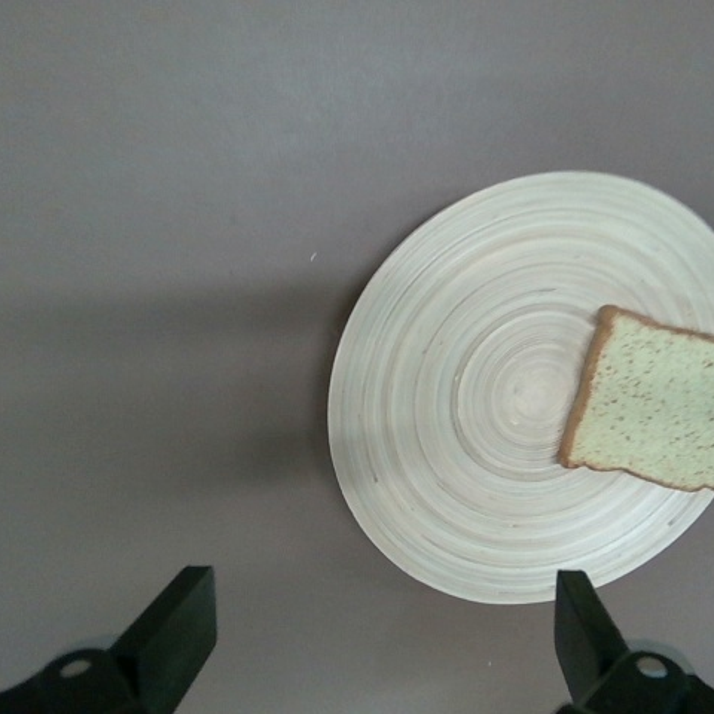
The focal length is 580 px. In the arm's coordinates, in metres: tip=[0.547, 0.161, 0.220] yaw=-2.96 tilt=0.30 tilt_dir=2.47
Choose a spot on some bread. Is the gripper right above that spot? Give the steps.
Bread: pixel (682, 409)
Where the gripper would land: (342, 374)
Error right in the picture ≈ 0.225 m
Error up in the picture ≈ -0.043 m
Picture right, in the arm's axes = (cos(yaw), sin(yaw)) = (cos(-2.96), sin(-2.96)) = (-0.984, -0.181)
Picture up, in the arm's axes = (-sin(yaw), cos(yaw)) = (0.181, -0.984)
Move = error right × picture right + error up × picture up = 0.225 × (-0.984, -0.181) + (-0.043) × (0.181, -0.984) = (-0.229, 0.002) m
Target = tip + move = (0.547, 0.161) + (-0.229, 0.002) = (0.318, 0.163) m
Distance to move = √((-0.229)² + 0.002²) = 0.229 m
Lined up (within 0.02 m)? 0.229 ≥ 0.02, so no
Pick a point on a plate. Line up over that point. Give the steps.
Plate: pixel (467, 333)
Where the gripper would land: (342, 374)
Error right in the picture ≈ 0.084 m
Error up in the picture ≈ 0.012 m
Picture right, in the arm's axes = (cos(yaw), sin(yaw)) = (cos(-2.96), sin(-2.96)) = (-0.984, -0.181)
Picture up, in the arm's axes = (-sin(yaw), cos(yaw)) = (0.181, -0.984)
Move = error right × picture right + error up × picture up = 0.084 × (-0.984, -0.181) + 0.012 × (0.181, -0.984) = (-0.080, -0.027) m
Target = tip + move = (0.547, 0.161) + (-0.080, -0.027) = (0.467, 0.134) m
Distance to move = √((-0.080)² + (-0.027)²) = 0.084 m
Lined up before the move (within 0.02 m)? 0.084 ≥ 0.02, so no
